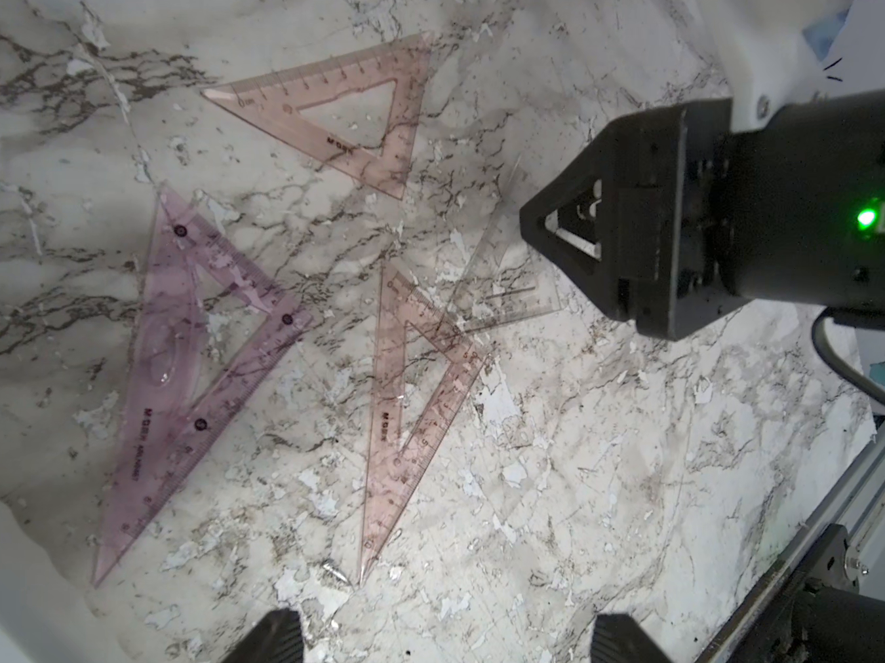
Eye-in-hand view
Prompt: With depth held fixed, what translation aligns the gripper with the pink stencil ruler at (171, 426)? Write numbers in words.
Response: Four inches to the left, zero inches up.

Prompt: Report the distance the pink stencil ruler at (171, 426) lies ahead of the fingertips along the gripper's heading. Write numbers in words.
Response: Three inches.

